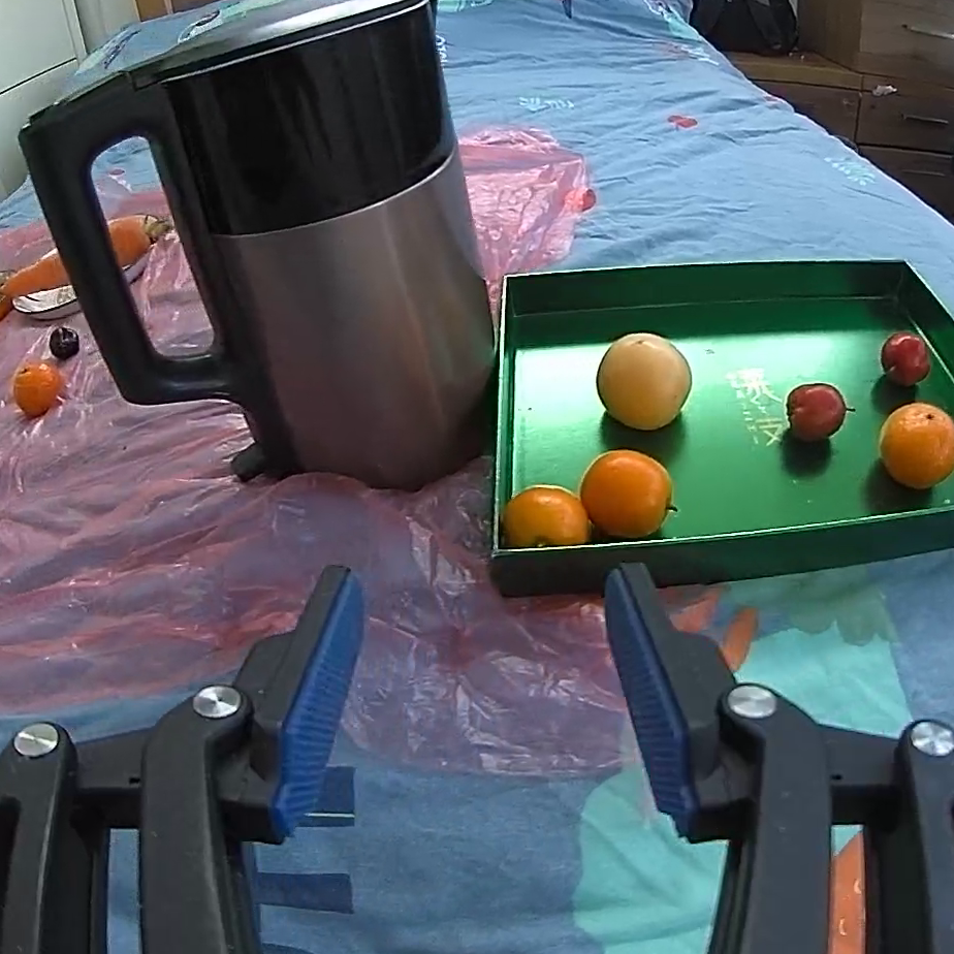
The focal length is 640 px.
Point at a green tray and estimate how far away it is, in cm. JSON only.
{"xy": [762, 503], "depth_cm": 28.7}
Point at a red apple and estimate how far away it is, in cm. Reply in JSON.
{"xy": [905, 358], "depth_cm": 31.5}
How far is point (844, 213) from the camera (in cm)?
49.9
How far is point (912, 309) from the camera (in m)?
0.372
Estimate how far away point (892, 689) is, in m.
0.205
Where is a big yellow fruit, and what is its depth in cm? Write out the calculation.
Location: (642, 381)
Edge pixels: (622, 422), (664, 337)
Span in the image = sqrt((664 - 622)^2 + (422 - 337)^2) = 95 px
Actual span: about 5.0 cm
Distance from the camera = focal length * actual span / span in the image = 640 * 5.0 / 95 = 33.7 cm
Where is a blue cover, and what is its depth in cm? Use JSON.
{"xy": [487, 917], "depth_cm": 17.1}
